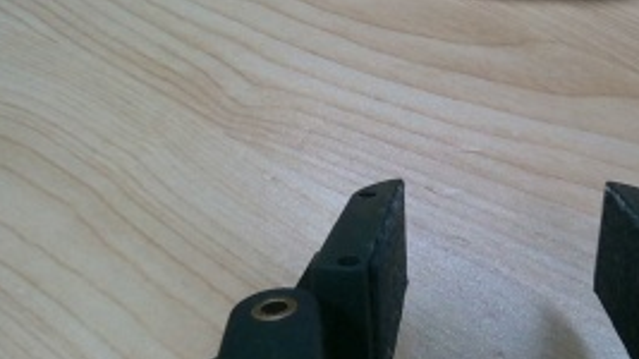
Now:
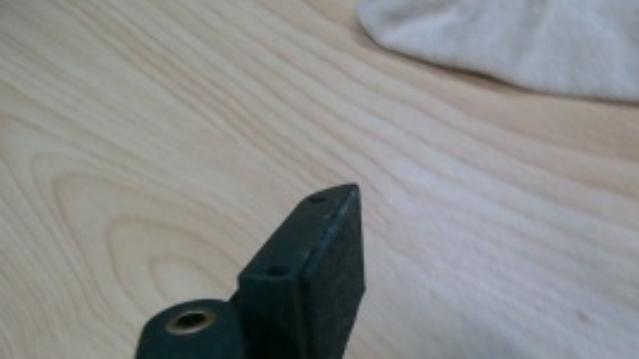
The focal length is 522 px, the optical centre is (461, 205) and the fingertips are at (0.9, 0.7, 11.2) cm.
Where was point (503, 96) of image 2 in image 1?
out of view
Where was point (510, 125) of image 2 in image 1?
[365, 18]
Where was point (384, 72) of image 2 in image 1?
out of view
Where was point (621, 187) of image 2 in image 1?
[475, 70]
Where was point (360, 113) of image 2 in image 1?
[202, 12]
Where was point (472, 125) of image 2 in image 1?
[324, 19]
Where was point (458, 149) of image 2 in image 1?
[308, 42]
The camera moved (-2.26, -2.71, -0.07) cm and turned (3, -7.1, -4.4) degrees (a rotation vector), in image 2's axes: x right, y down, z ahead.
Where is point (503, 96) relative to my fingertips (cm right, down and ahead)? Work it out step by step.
In image 1: out of view, so can't triangulate
Depth ≈ 18.7 cm
Right of the camera = (x − centre x) × depth ÷ focal length = (503 − 461) × 18.7 ÷ 522 = 1.5 cm
Down from the camera = (y − centre y) × depth ÷ focal length = (96 − 205) × 18.7 ÷ 522 = -3.9 cm
From the fingertips = (right, down, depth) − fingertips = (1.5, -3.9, 18.7) − (0.9, 0.7, 11.2) = (0.6, -4.6, 7.5) cm
Between the fingers? no
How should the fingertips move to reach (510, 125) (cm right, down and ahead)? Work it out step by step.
In image 1: (365, 18)
Lens distortion: small
Without the rotation = (365, 18) rotated by (-3, 7.1, 4.4) degrees = (445, 46)
Parallax in y = 46 − 125 = -79 px
Pixels from centre = 46 − 205 = -159 px
Depth = (focal length × move down − pixels from centre × move ahead) ÷ parallax = (522 × (-2.71) − (-159) × (-0.07)) ÷ (-79) = (-1414.62 − 11.13) ÷ (-79) = -1425.75 ÷ (-79) = 18.0 cm
Right of the camera = (x − centre x) × depth ÷ focal length = (510 − 461) × 18.0 ÷ 522 = 1.7 cm
Down from the camera = (y − centre y) × depth ÷ focal length = (125 − 205) × 18.0 ÷ 522 = -2.8 cm
From the fingertips = (right, down, depth) − fingertips = (1.7, -2.8, 18.0) − (0.9, 0.7, 11.2) = (0.8, -3.5, 6.8) cm
Between the fingers? no
